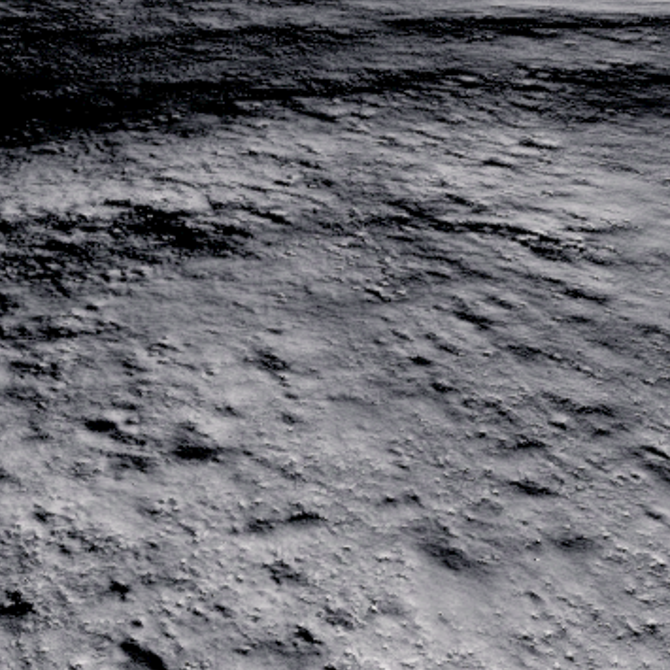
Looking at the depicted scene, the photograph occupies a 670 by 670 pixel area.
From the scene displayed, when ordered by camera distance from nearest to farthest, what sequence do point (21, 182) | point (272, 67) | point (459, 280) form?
point (459, 280) < point (21, 182) < point (272, 67)

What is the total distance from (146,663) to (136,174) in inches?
923

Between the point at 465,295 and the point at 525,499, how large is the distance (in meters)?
6.99

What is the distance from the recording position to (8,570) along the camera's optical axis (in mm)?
9170

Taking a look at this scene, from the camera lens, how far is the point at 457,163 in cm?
2436

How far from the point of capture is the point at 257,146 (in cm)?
2861

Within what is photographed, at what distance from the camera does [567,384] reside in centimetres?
1186

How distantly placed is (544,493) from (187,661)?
18.8 feet

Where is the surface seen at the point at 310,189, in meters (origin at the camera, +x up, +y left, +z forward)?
(5.51, 0.88, 23.15)

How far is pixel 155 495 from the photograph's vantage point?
1026cm

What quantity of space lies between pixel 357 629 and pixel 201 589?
7.58ft

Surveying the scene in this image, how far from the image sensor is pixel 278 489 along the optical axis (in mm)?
10076

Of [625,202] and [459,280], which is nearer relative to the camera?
[459,280]

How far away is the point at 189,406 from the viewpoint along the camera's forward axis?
487 inches

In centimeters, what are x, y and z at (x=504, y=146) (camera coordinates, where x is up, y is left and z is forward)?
(814, -738, 2586)

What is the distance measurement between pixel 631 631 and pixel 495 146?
878 inches

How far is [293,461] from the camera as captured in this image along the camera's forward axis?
10.6 metres

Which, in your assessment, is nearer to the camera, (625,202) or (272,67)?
(625,202)

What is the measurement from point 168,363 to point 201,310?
95.9 inches

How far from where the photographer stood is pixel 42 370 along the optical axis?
14.2m

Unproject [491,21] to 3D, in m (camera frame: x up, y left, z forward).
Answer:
(24.74, -12.46, 47.58)

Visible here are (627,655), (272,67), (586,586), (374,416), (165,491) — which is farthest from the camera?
(272,67)

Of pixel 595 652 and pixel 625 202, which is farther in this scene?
pixel 625 202
